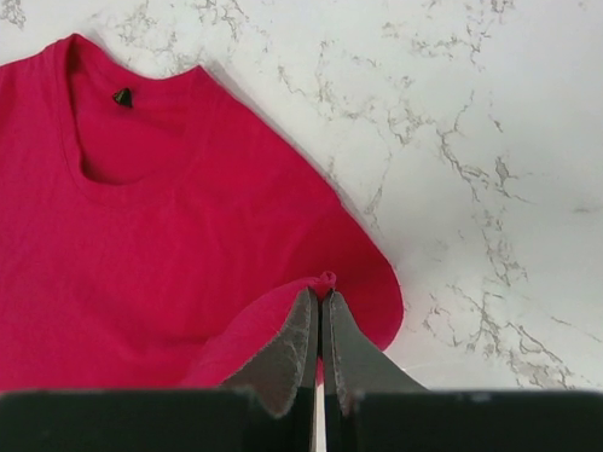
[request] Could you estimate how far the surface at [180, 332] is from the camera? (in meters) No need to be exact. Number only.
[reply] 0.32
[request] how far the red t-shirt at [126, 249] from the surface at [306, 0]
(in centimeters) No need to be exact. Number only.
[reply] 21
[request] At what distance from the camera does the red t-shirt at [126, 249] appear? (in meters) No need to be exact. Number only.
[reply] 0.35
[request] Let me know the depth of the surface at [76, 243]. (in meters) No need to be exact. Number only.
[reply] 0.39
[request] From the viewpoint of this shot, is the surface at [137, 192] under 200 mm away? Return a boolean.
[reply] False
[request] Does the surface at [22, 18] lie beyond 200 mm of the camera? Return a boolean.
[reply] True
